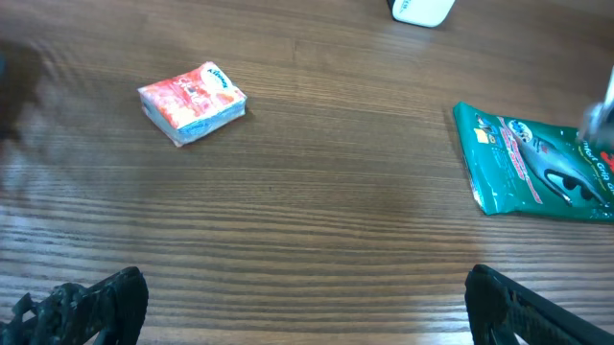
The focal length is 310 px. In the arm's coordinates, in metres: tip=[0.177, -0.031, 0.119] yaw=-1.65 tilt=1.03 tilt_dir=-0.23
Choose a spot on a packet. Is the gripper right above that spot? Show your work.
Packet: at (540, 173)
Going straight down, the gripper lands at: (255, 326)
Offset right in the image ≈ 0.298 m
Offset up in the image ≈ 0.161 m
Image right, in the arm's axes = (cos(yaw), sin(yaw)) = (cos(-1.65), sin(-1.65)) = (-0.079, -0.997)
Image up, in the arm's axes = (-sin(yaw), cos(yaw)) = (0.997, -0.079)
Move = offset right × image right + offset up × image up = 0.298 × (-0.079, -0.997) + 0.161 × (0.997, -0.079) = (0.137, -0.310) m
New position = tip + move = (0.177, -0.031) + (0.137, -0.310) = (0.314, -0.341) m
Length of the move = √(0.137² + (-0.310)²) = 0.339 m
Lined up (within 0.02 m)? 0.339 ≥ 0.02, so no
